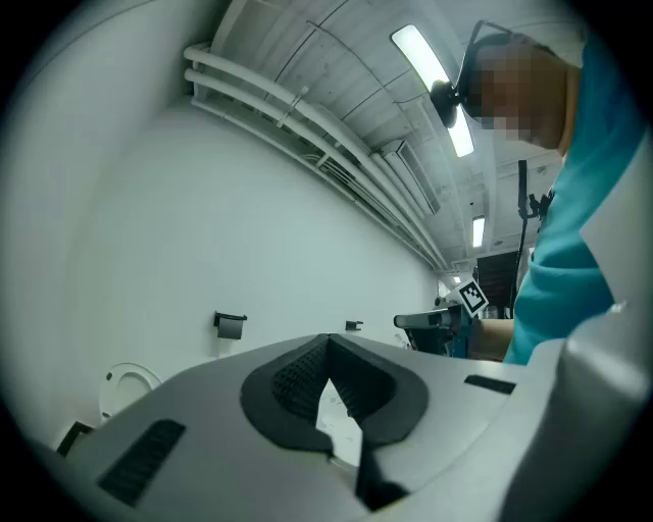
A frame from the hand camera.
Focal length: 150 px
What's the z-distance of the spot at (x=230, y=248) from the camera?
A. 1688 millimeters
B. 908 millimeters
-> B.
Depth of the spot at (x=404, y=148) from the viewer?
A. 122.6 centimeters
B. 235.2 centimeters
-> A.
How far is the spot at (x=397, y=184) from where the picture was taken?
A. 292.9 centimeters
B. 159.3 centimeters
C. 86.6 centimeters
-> B.
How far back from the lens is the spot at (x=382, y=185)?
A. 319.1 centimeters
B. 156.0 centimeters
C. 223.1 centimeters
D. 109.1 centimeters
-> B.
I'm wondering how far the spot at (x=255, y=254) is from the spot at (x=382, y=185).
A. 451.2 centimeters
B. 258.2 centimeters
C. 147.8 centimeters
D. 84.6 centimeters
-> C.
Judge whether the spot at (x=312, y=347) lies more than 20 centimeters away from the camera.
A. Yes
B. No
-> B.
